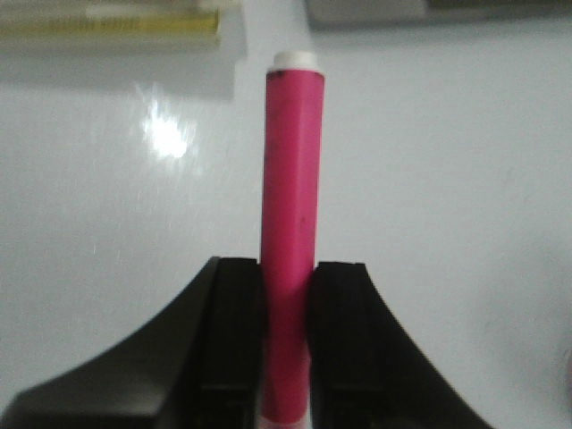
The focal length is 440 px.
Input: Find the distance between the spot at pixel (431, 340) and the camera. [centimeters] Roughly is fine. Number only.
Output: 26
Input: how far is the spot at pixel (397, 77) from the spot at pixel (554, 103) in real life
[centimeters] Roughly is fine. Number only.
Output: 12
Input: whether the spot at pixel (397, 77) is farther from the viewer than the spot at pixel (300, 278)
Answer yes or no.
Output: Yes.
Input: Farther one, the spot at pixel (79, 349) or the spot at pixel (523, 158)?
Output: spot at pixel (523, 158)
